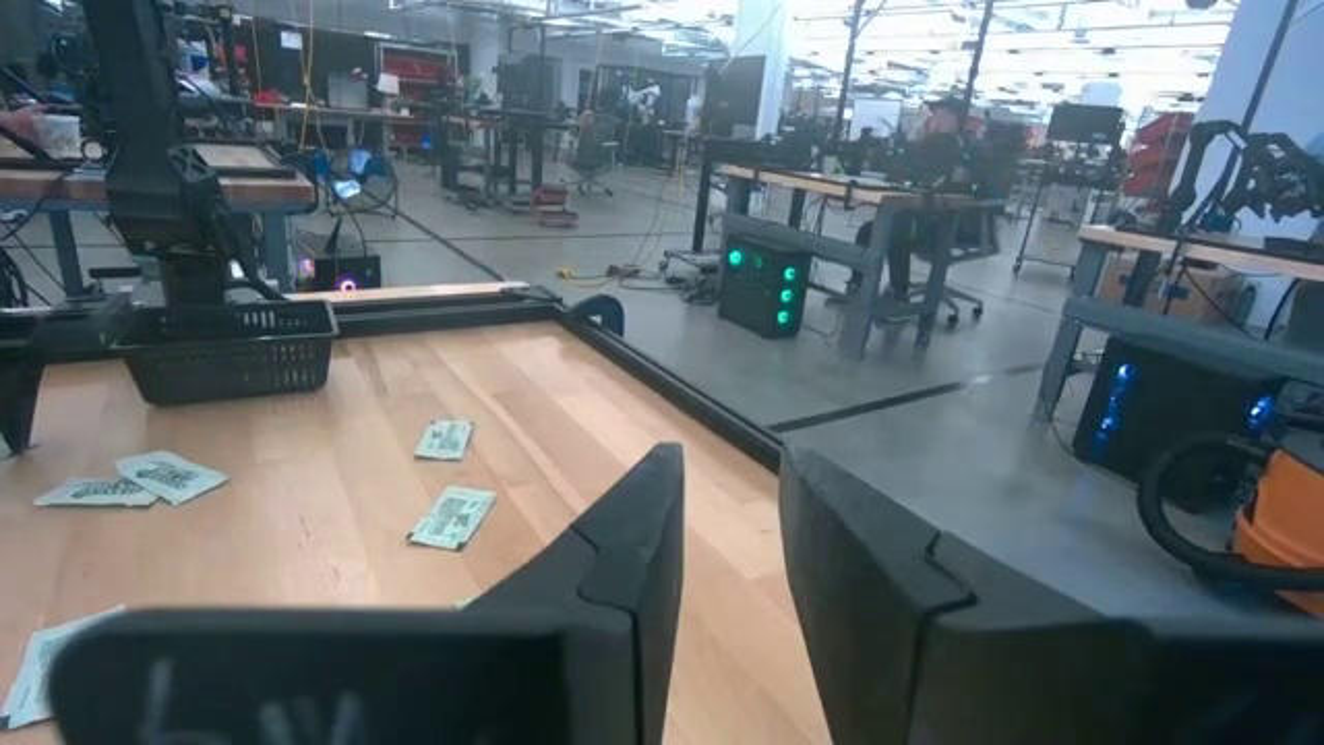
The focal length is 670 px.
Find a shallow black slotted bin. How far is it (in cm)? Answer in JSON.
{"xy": [209, 352], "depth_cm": 51.8}
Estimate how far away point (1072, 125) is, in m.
3.426
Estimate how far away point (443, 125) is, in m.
4.474
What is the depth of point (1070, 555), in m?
1.911
